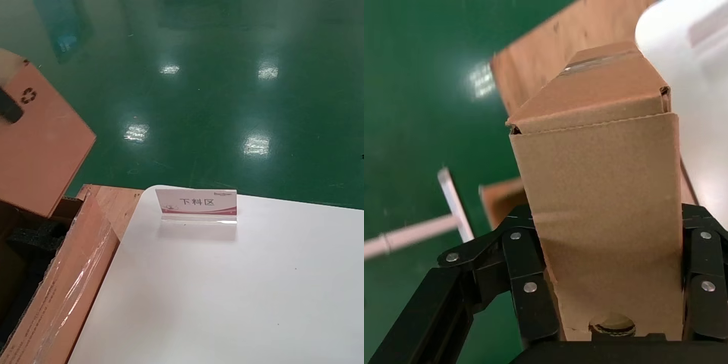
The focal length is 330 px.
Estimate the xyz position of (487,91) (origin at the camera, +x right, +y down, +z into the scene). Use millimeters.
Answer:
(-213, -339, 1273)

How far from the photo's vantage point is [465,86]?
1302 millimetres

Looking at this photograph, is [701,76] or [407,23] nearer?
[701,76]

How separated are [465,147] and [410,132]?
0.266 metres

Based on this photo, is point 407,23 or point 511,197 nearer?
point 511,197

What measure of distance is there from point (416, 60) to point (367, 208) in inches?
29.21

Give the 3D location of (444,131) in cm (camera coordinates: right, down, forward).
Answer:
(-40.1, -20.2, 138.3)

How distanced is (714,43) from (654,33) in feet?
0.323

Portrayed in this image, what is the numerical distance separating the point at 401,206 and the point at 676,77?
1.373 meters

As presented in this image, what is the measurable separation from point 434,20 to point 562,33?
0.578m

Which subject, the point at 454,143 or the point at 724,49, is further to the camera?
the point at 454,143

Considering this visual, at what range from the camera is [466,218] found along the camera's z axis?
4.728 feet

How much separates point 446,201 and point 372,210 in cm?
42.1

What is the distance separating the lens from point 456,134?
136.6cm

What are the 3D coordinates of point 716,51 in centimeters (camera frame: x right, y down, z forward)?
(27.3, -20.9, 50.2)

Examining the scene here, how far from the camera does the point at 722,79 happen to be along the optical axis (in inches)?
19.96

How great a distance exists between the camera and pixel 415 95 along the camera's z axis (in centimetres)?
139.4

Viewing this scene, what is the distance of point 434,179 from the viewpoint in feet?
4.782

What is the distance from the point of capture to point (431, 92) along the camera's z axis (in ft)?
4.476

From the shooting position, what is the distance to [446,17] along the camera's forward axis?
1.266 metres

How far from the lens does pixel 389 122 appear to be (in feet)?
4.832
